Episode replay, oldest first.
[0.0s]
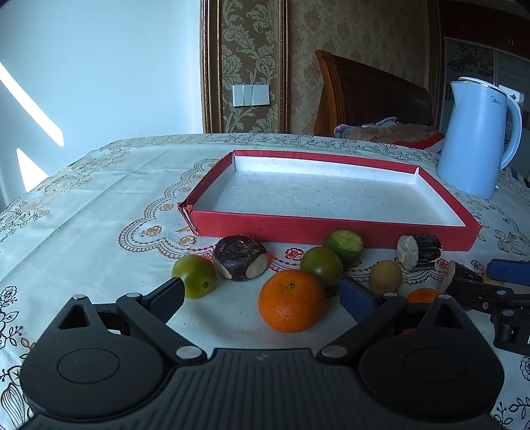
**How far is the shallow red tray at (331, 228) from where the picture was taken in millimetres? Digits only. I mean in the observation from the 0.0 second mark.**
214

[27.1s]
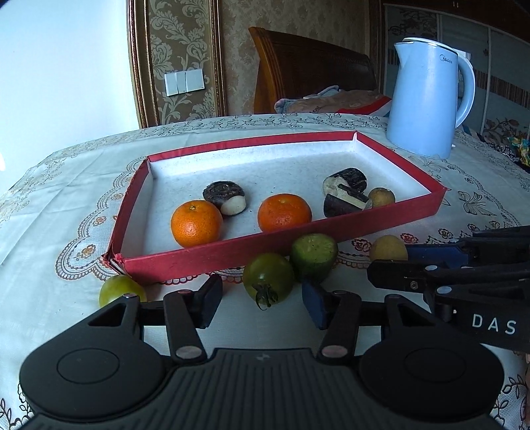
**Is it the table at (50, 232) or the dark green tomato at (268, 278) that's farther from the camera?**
table

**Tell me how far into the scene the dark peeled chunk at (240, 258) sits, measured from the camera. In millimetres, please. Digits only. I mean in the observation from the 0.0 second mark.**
187

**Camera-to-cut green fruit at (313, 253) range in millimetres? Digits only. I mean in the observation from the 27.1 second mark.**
159

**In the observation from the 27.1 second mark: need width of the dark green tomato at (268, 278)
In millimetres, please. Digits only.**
33

